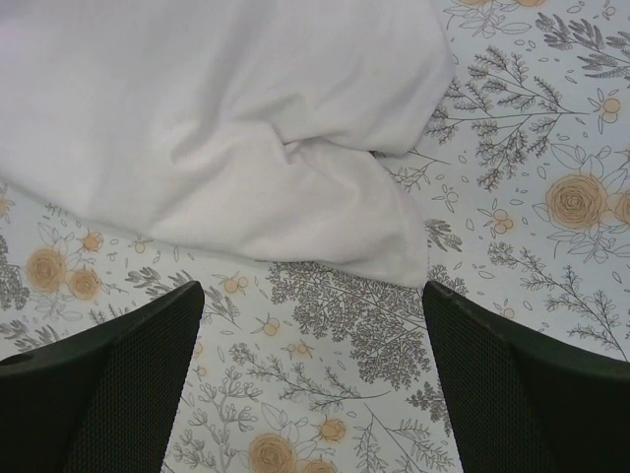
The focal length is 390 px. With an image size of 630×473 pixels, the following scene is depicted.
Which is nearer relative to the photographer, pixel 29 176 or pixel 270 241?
pixel 270 241

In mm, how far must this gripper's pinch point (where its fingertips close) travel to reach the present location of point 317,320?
163

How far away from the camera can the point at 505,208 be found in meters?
0.283

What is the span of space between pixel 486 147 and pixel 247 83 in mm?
196

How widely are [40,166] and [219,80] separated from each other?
186mm

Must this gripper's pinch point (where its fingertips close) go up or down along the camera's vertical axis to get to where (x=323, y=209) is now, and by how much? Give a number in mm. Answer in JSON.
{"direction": "up", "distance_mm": 44}

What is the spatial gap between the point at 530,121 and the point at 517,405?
26.2cm

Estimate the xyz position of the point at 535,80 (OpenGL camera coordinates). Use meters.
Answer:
(0.161, 0.118, -0.281)

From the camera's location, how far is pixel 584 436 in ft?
0.198

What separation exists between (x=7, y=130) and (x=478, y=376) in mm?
443

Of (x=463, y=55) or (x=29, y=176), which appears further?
(x=29, y=176)

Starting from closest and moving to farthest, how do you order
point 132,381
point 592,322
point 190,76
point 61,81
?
point 132,381 < point 592,322 < point 190,76 < point 61,81

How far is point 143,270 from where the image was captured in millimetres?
333

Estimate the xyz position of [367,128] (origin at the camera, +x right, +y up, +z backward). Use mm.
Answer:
(41, 87, -300)

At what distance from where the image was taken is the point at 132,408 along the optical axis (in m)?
0.093

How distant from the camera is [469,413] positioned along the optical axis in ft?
0.343

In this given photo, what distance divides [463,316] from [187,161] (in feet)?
0.916

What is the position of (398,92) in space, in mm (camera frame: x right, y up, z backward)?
(64, 115, -297)

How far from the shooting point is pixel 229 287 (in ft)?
1.046

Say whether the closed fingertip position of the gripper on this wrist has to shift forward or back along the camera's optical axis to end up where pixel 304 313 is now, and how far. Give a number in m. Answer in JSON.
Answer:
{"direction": "forward", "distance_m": 0.159}

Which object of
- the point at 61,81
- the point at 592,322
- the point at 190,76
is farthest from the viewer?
the point at 61,81

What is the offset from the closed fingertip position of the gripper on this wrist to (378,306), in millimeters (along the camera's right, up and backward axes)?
(50, -32, -149)

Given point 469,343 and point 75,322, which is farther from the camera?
point 75,322

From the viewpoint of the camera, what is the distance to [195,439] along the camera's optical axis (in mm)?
323

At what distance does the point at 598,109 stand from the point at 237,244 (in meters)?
0.287

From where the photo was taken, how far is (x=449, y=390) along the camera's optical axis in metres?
0.120

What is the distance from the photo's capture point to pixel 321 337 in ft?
1.002
